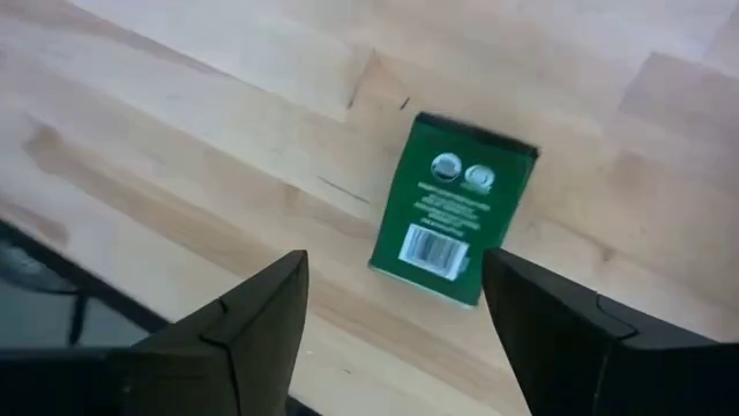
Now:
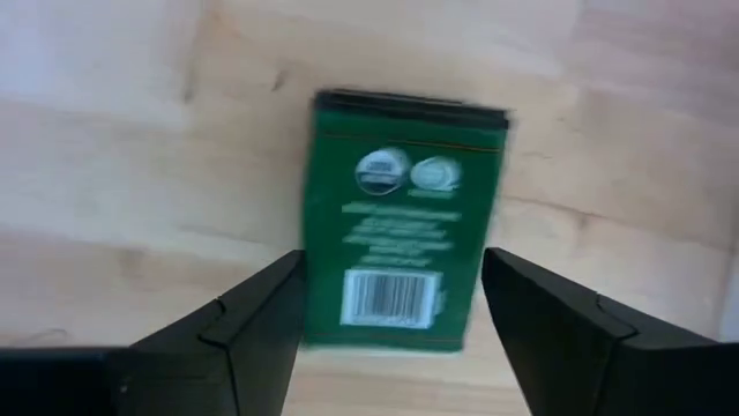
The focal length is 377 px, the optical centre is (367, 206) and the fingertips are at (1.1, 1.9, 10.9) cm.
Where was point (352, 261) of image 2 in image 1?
[415, 219]
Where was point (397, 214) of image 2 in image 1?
[450, 196]
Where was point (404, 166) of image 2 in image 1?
[462, 167]
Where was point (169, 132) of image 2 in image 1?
[334, 123]
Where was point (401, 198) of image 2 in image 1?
[454, 186]
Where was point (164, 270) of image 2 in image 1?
[306, 207]
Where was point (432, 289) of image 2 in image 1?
[462, 253]
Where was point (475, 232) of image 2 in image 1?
[498, 223]
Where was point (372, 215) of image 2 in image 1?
[435, 193]
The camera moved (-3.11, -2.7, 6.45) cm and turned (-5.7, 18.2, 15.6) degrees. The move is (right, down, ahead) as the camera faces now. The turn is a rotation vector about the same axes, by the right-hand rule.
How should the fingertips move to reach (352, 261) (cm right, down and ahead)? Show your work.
Same point in image 1: (415, 219)
Lens distortion: small
Corrected for the turn = (415, 219) rotated by (5.7, -18.2, -15.6) degrees = (292, 184)
Parallax in y = 184 − 261 = -77 px
Pixels from centre = 184 − 206 = -22 px
Depth = (focal length × move down − pixels from centre × move ahead) ÷ parallax = (377 × (-2.7) − (-22) × 6.45) ÷ (-77) = (-1017.9 − (-141.9)) ÷ (-77) = -876 ÷ (-77) = 11.4 cm
Right of the camera = (x − centre x) × depth ÷ focal length = (352 − 367) × 11.4 ÷ 377 = -0.5 cm
Down from the camera = (y − centre y) × depth ÷ focal length = (261 − 206) × 11.4 ÷ 377 = 1.7 cm
Offset = (right, down, depth) − fingertips = (-0.5, 1.7, 11.4) − (1.1, 1.9, 10.9) = (-1.6, -0.2, 0.5) cm
Would the fingertips close on that exact spot? maybe
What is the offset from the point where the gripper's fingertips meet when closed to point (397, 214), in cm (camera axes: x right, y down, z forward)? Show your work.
Same point in image 1: (450, 196)
Lens distortion: small
Corrected for the turn = (450, 196) rotated by (5.7, -18.2, -15.6) degrees = (320, 153)
Parallax in x = 320 − 397 = -77 px
Pixels from centre = 320 − 367 = -47 px
Depth = (focal length × move right − pixels from centre × move ahead) ÷ parallax = (377 × (-3.11) − (-47) × 6.45) ÷ (-77) = (-1172.47 − (-303.15)) ÷ (-77) = -869.32 ÷ (-77) = 11.3 cm
Right of the camera = (x − centre x) × depth ÷ focal length = (397 − 367) × 11.3 ÷ 377 = 0.9 cm
Down from the camera = (y − centre y) × depth ÷ focal length = (214 − 206) × 11.3 ÷ 377 = 0.2 cm
Offset = (right, down, depth) − fingertips = (0.9, 0.2, 11.3) − (1.1, 1.9, 10.9) = (-0.2, -1.7, 0.4) cm
Would the fingertips close on that exact spot? maybe
